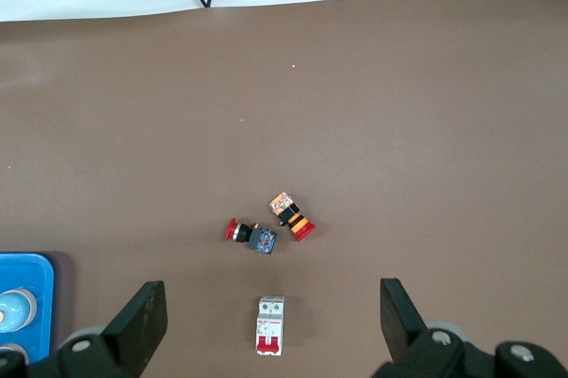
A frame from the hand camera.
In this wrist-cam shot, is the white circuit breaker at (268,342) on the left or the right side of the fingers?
Pretty sure it's left.

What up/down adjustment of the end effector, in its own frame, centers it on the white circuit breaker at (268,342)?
It's 24.9 cm down in the gripper's frame.

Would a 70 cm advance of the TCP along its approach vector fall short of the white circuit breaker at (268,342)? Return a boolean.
false

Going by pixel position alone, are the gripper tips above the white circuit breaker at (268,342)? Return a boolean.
True.

